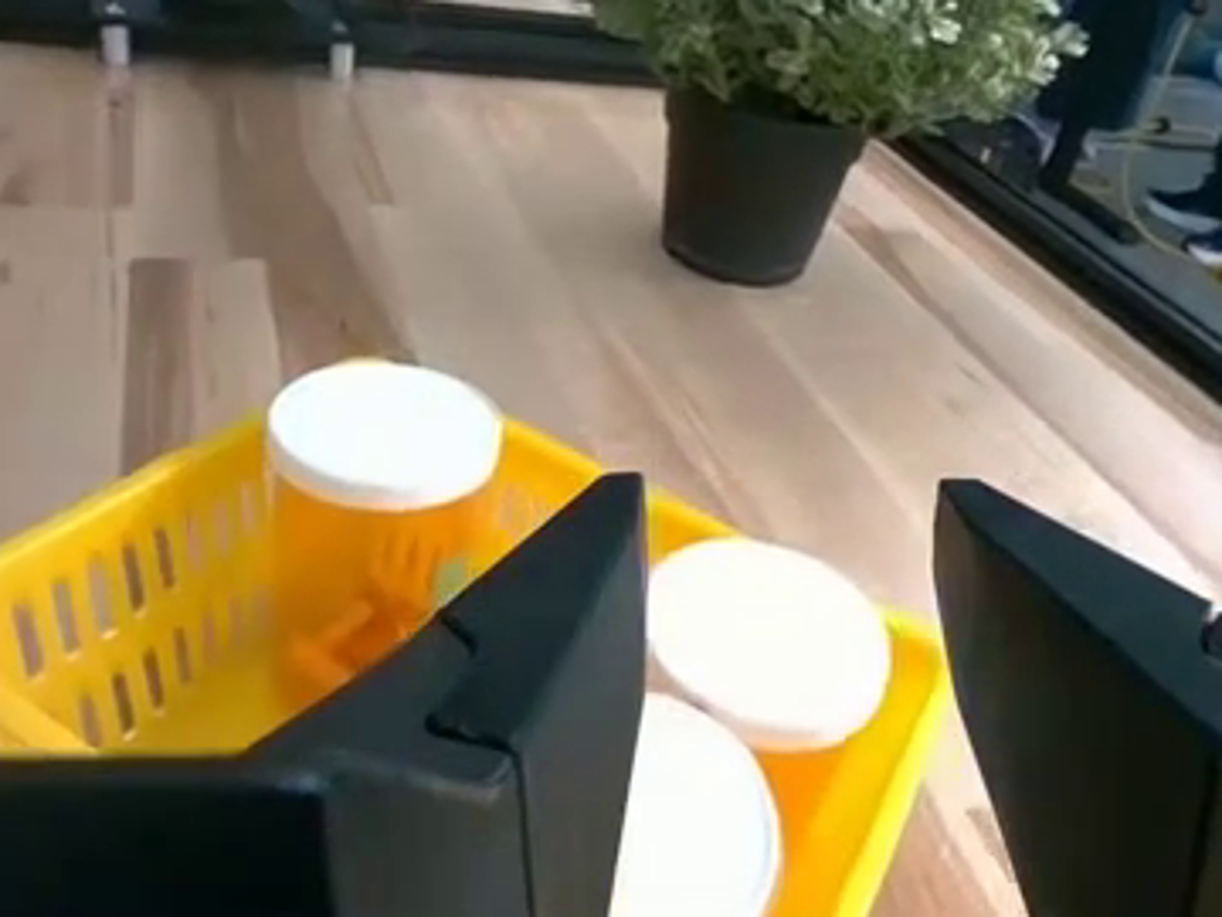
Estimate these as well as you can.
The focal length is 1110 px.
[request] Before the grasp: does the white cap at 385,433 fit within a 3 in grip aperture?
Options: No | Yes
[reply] Yes
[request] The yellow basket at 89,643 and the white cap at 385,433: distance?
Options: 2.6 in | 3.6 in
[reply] 2.6 in
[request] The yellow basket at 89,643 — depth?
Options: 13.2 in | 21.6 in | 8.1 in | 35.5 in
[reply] 8.1 in
